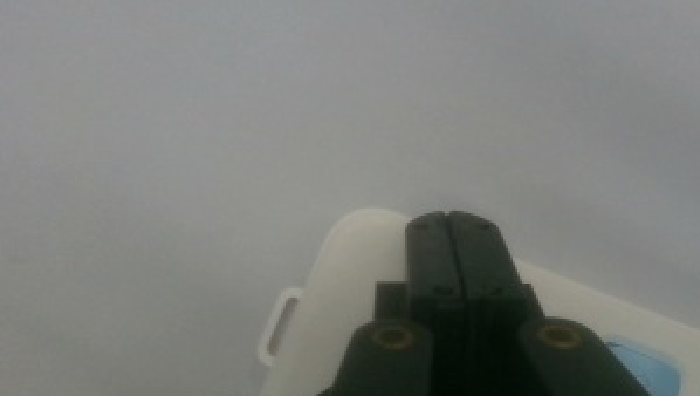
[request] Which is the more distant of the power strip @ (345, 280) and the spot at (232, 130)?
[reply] spot at (232, 130)
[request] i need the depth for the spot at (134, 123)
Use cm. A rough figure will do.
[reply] 16
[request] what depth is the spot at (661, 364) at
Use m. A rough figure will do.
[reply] 0.10
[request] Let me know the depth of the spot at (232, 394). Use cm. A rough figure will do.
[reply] 14
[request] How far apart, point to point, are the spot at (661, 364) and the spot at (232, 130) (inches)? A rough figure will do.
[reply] 5
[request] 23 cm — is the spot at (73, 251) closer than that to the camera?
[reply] yes
